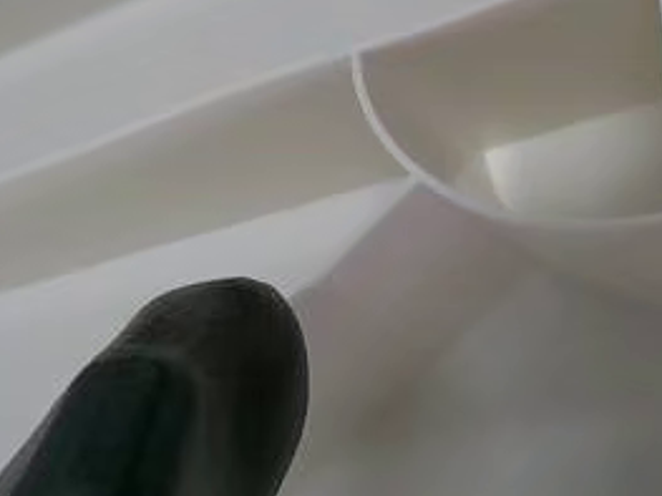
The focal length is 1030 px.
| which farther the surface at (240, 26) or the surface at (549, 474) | surface at (240, 26) |
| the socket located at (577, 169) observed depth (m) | 0.12 |
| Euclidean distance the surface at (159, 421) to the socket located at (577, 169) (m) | 0.07 |
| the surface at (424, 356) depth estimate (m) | 0.13 |
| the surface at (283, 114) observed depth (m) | 0.14 |
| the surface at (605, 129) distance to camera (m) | 0.12 |
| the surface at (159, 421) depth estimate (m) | 0.07 |
